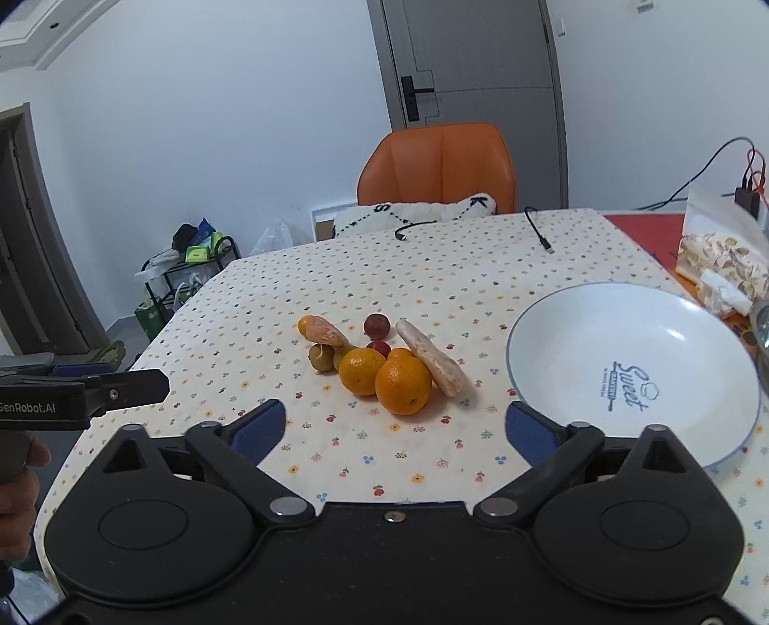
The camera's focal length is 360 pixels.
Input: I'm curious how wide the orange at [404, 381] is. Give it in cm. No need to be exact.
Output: around 4 centimetres
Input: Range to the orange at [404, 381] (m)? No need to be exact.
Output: around 0.24 metres
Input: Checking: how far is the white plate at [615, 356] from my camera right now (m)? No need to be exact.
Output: around 0.26 metres
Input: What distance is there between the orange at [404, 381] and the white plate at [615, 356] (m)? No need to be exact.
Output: around 0.18 metres
